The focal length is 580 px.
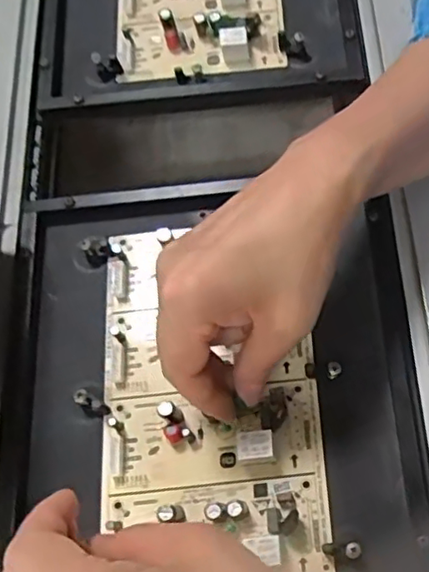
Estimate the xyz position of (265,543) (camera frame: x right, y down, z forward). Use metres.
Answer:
(0.027, 0.134, 0.286)

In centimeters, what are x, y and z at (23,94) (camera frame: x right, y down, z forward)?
(-12.8, -13.1, 48.7)

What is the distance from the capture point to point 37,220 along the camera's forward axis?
424mm

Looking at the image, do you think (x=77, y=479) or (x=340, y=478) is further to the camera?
(x=77, y=479)

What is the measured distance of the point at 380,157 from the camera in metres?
0.29

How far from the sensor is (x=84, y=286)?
0.40m

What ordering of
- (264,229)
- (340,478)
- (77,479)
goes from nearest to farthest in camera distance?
(264,229), (340,478), (77,479)

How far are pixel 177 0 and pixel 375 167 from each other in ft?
0.98

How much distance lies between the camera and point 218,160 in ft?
1.87

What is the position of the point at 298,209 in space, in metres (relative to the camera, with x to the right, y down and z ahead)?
(0.042, -0.034, 0.278)

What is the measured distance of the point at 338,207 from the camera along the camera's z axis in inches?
10.86

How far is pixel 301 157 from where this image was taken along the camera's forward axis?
297mm

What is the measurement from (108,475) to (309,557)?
123 mm

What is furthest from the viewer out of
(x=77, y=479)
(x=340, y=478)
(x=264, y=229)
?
(x=77, y=479)

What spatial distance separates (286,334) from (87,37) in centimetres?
33.3

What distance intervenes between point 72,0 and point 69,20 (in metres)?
0.02

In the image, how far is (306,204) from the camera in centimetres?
27.8

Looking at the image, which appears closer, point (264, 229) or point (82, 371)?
point (264, 229)

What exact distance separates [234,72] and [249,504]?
12.32 inches

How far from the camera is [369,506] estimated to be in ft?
0.97

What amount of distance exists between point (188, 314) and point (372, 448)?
0.444ft

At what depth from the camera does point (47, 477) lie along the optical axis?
0.36m
